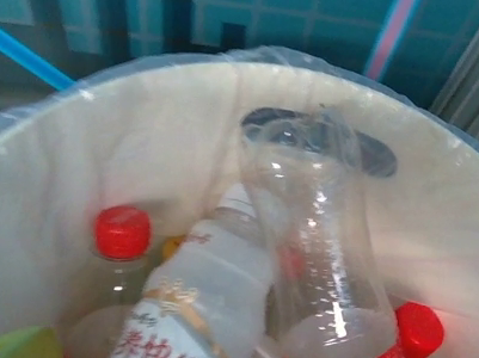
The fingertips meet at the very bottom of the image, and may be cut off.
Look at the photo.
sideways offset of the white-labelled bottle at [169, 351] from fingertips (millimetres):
left 47
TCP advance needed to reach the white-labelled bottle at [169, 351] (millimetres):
81
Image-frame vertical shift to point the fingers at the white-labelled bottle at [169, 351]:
down
